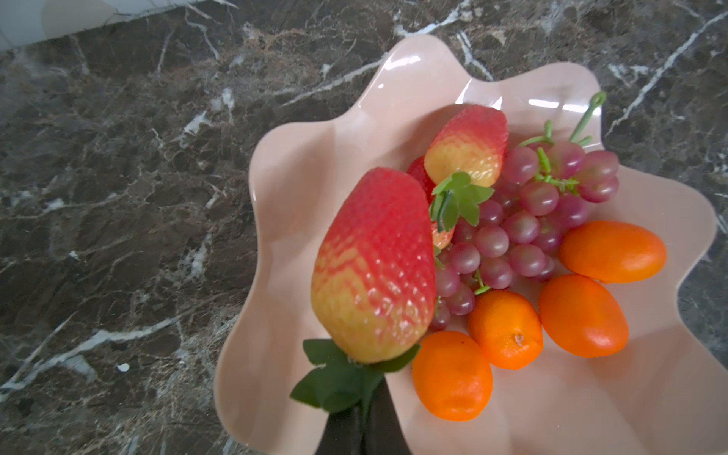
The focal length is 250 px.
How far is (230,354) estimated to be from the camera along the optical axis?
100 mm

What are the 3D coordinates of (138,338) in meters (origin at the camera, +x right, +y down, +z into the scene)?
(-0.135, 0.063, 0.155)

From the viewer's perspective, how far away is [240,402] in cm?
9.7

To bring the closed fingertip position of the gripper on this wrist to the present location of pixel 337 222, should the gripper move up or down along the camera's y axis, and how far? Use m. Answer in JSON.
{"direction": "up", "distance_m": 0.052}

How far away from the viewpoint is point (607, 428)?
5.45 inches

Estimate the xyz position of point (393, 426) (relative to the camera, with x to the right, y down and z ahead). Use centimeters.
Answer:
(0.8, 4.6, 6.3)

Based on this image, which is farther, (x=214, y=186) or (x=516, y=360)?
(x=214, y=186)

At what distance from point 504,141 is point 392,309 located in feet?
0.367

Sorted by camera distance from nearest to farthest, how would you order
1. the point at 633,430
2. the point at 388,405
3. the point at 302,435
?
the point at 388,405 → the point at 302,435 → the point at 633,430

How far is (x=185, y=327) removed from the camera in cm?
15.9

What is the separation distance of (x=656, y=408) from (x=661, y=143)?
22.1cm

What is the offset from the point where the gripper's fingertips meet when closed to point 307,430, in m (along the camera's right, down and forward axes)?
(-0.023, 0.032, 0.018)

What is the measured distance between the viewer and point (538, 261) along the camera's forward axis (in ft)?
0.476

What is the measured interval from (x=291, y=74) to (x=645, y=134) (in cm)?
31.6

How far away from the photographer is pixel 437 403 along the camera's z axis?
0.447 feet

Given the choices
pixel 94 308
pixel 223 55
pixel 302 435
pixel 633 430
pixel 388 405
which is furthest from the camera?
pixel 223 55

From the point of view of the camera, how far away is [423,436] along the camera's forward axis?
0.464 ft

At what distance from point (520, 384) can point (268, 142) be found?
19.5 cm

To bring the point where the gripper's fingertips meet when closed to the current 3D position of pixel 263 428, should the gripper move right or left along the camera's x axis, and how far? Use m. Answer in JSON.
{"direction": "left", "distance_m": 0.037}

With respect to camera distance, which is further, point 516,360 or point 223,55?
point 223,55

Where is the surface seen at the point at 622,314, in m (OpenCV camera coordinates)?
(0.144, 0.045, 0.140)

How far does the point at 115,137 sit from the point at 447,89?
0.221 meters

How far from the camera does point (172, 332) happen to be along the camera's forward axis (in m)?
0.157

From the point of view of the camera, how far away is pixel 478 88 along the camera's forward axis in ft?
0.506

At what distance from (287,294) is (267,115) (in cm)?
13.1

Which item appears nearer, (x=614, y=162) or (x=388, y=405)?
(x=388, y=405)

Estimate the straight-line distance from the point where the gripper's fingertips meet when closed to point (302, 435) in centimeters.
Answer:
4.4
